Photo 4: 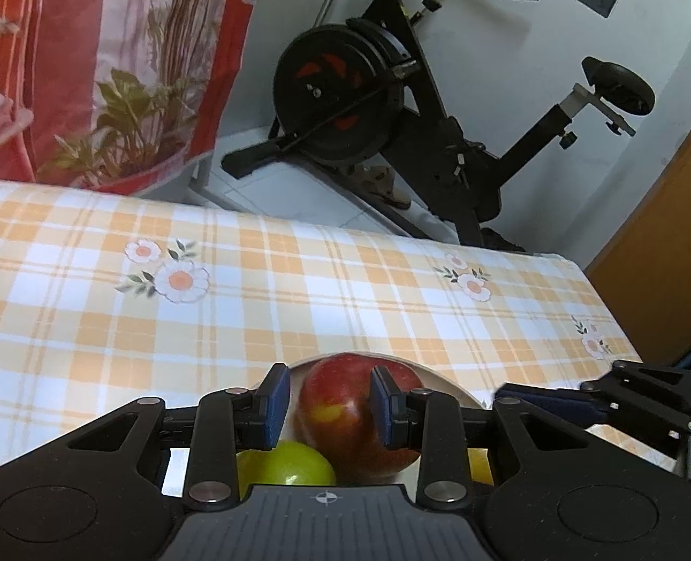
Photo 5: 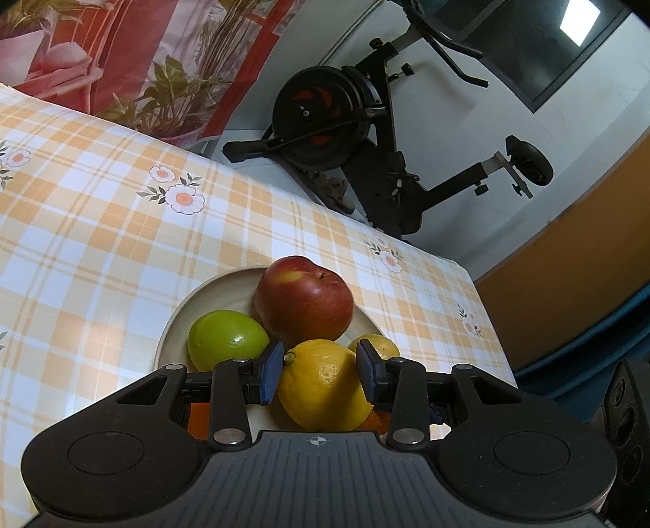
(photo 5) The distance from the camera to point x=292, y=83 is 114.3 cm.
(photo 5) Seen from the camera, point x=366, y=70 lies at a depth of 98.4 cm.
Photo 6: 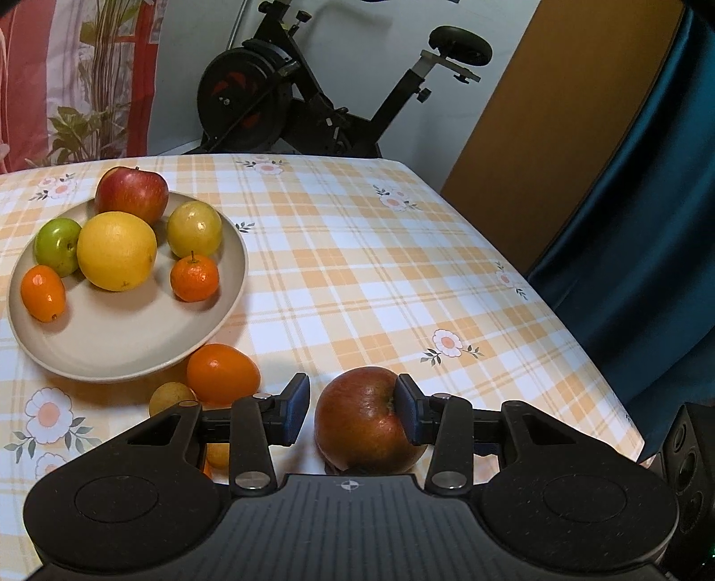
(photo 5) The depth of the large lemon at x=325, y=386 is 14.5 cm.
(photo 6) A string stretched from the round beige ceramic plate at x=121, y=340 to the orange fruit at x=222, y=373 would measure 8.5 cm.
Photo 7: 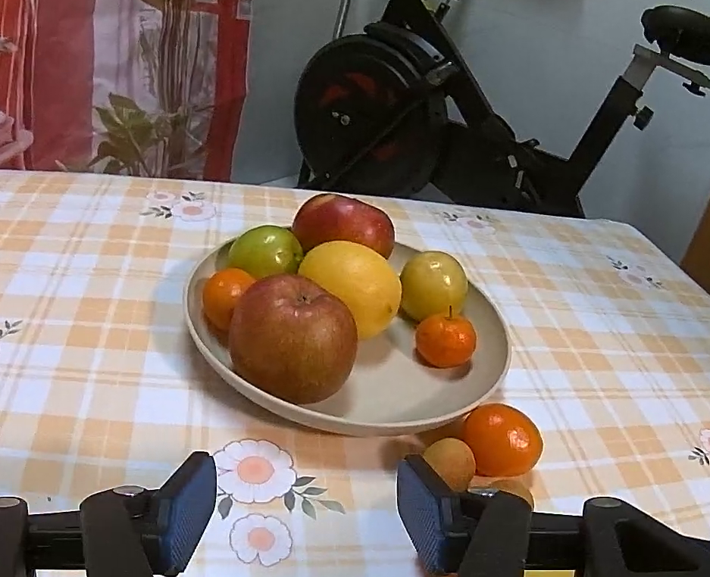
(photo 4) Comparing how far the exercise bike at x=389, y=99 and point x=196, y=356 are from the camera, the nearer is point x=196, y=356.
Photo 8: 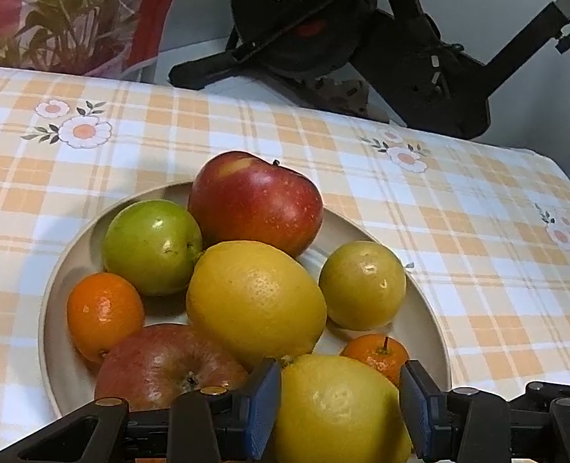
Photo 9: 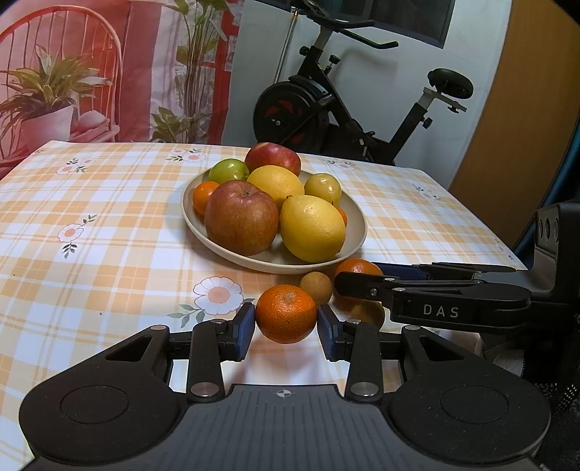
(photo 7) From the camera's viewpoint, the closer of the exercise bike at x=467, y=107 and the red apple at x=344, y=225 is the red apple.
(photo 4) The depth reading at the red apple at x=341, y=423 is 16.4 cm.
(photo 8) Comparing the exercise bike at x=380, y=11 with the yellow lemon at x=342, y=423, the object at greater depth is the exercise bike.
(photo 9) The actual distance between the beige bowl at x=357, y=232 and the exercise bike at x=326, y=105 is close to 110.8 cm.
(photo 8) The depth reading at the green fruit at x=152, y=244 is 20.5 cm.
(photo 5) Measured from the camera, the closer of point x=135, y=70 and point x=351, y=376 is point x=351, y=376.
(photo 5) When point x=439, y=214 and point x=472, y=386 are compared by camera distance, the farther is point x=439, y=214.
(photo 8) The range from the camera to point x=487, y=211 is 39.3 cm.
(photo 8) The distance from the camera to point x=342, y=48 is 121.1 cm.
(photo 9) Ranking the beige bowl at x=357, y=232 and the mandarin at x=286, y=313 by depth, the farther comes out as the beige bowl.
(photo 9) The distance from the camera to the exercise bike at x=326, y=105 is 116.3 cm.
